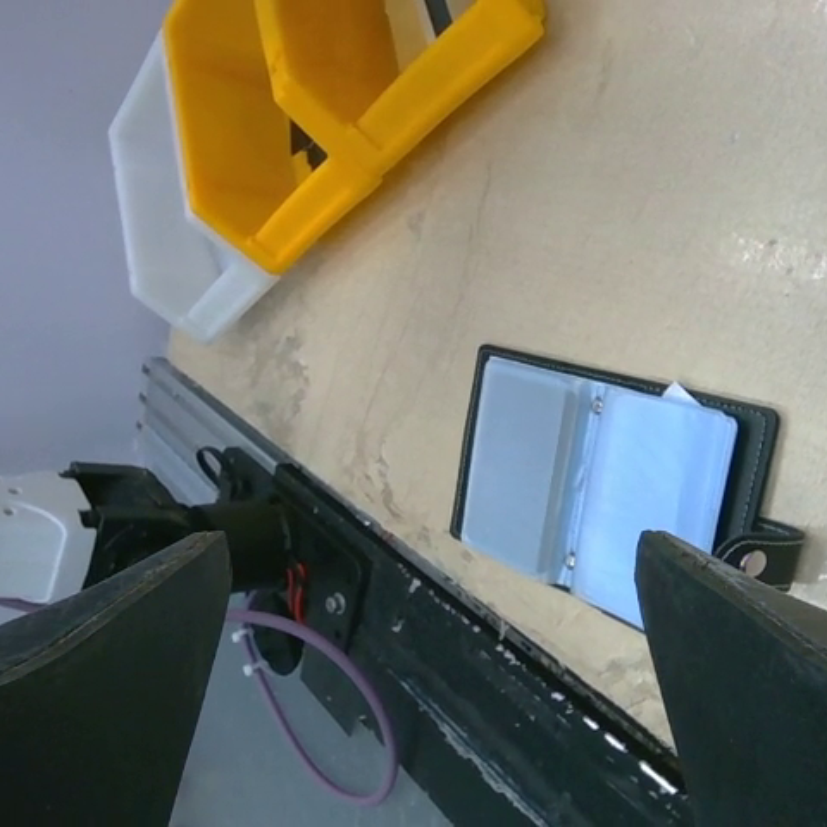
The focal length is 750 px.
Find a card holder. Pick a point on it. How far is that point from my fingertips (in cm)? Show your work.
Where the fingertips would meet: at (428, 556), depth ≈ 14.8 cm
Card holder: at (553, 486), depth ≈ 33.9 cm
Ahead = object depth - fingertip depth = 33.9 - 14.8 = 19.1 cm
Right of the fingertips ≈ 5.4 cm
Down from the fingertips ≈ 0.2 cm
Straight-line distance = √(ahead² + right² + down²) = √(19.1² + 5.4² + 0.2²) = 19.8 cm
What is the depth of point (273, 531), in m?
0.50
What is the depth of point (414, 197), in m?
0.42
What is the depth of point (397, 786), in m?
0.45
